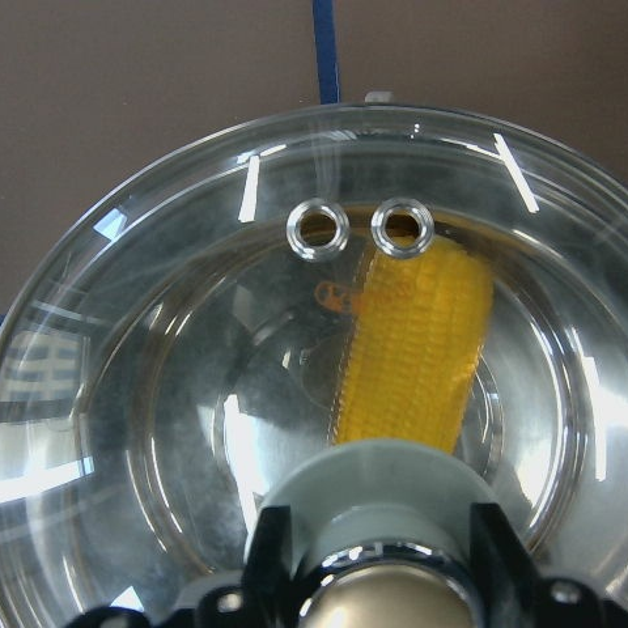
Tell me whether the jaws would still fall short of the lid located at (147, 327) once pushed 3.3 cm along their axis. yes
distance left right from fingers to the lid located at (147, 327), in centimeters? left 7.8 cm
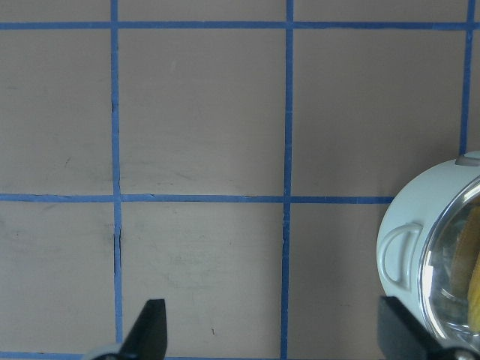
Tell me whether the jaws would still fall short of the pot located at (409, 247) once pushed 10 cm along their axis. yes
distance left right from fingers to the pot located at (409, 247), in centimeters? right 16.6 cm
